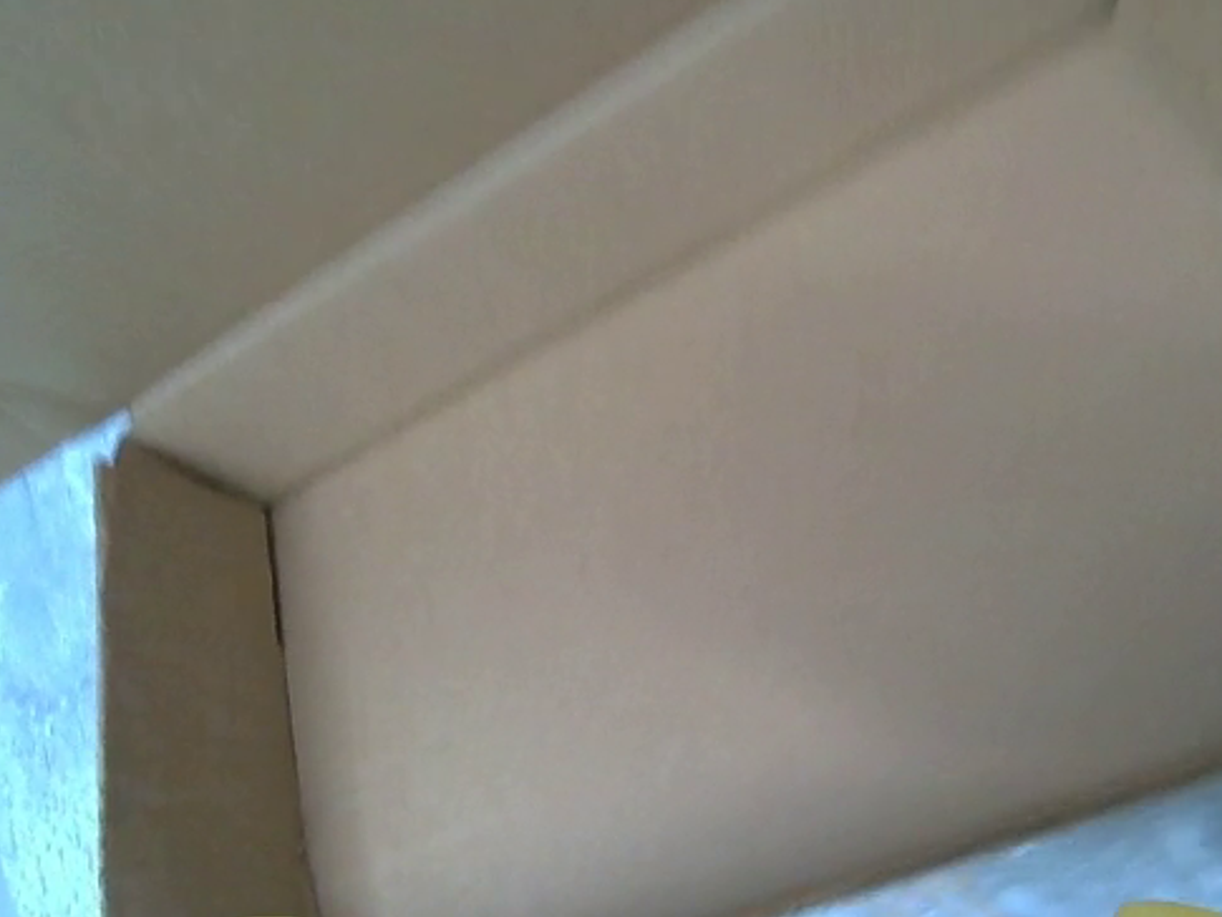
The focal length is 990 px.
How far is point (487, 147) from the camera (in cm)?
21.3
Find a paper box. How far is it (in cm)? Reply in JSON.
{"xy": [933, 414], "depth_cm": 21.6}
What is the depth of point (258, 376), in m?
0.258
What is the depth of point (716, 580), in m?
0.229
